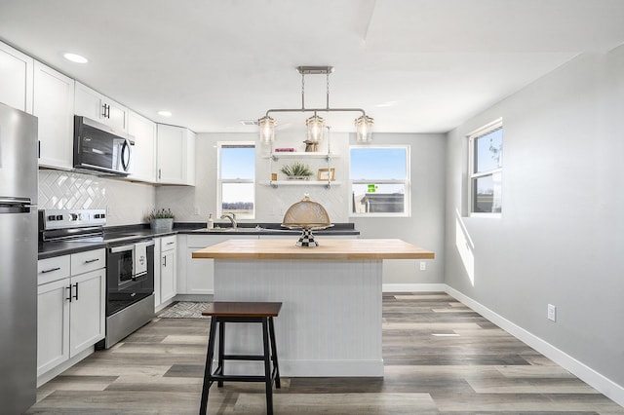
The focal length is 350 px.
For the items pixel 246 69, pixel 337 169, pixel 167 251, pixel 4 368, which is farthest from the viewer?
pixel 337 169

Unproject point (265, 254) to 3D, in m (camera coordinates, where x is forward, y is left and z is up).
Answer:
(2.25, 0.30, -0.30)

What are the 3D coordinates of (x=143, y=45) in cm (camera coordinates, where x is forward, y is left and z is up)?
(250, 120, 116)

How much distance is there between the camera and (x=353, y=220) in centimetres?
526

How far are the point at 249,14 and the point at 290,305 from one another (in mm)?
1908

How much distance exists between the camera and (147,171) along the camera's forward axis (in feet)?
14.6

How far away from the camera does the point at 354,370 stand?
250 cm

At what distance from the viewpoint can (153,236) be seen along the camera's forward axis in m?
3.91

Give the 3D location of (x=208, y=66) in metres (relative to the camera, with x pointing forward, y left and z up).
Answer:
(2.87, 0.85, 1.15)

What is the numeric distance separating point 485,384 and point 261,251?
5.93 feet

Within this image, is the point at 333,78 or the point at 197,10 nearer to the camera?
the point at 197,10

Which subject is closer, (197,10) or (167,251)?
(197,10)

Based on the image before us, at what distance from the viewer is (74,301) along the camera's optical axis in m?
2.61

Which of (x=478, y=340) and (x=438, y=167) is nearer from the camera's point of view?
(x=478, y=340)

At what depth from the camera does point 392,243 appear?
285 centimetres

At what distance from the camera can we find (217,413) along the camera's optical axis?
210cm

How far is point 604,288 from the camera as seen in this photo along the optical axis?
93.1 inches

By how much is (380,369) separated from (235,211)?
342cm

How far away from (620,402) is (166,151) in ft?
16.7

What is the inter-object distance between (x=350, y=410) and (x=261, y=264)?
1.08m

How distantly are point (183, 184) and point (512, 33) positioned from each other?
14.0 feet

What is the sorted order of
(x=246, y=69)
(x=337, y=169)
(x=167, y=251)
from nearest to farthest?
(x=246, y=69)
(x=167, y=251)
(x=337, y=169)

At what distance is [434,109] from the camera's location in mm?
4004
